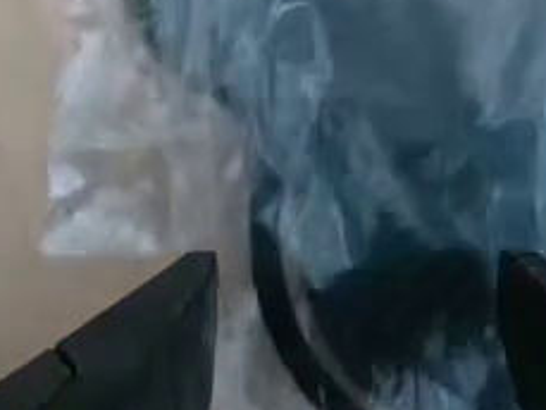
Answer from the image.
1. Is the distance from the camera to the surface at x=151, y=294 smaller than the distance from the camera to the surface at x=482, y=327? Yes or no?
Yes.
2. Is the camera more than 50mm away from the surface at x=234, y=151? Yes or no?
Yes.
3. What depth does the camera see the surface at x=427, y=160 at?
Looks like 116mm.
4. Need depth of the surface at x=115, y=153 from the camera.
Looks like 125mm.
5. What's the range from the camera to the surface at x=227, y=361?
Roughly 123mm from the viewpoint.
